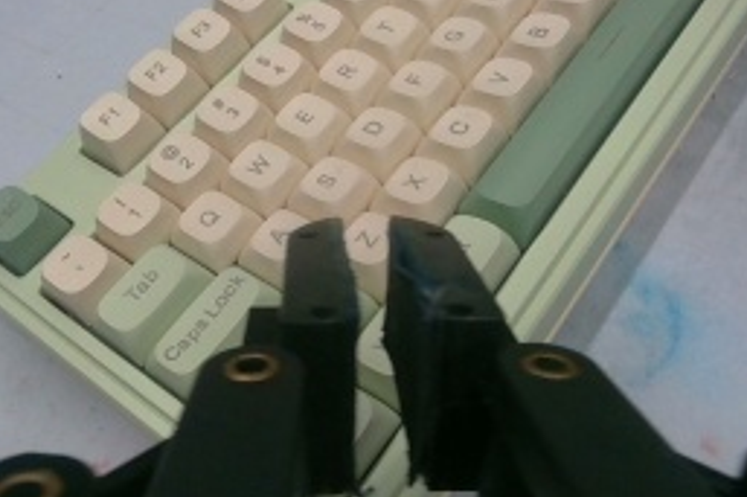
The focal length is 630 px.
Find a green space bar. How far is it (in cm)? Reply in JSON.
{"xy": [518, 193], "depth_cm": 14.1}
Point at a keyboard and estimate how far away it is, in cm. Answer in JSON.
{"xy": [466, 97], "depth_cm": 16.0}
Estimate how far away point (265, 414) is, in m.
0.070
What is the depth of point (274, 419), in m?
0.069
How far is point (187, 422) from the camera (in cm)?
6.9
